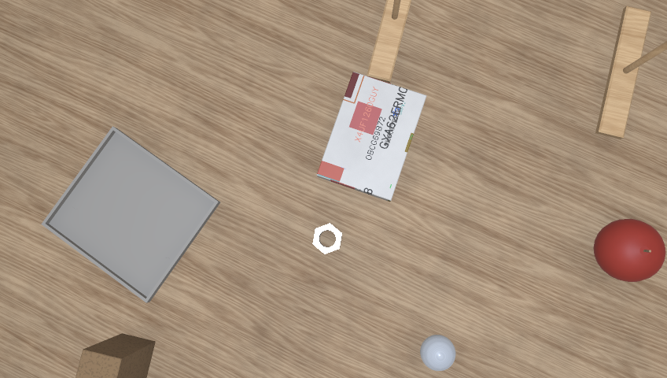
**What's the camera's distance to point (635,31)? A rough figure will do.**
620 mm.

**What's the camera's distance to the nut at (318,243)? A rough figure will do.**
609 mm.

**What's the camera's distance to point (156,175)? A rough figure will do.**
641 mm.

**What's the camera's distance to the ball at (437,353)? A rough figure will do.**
570 mm.

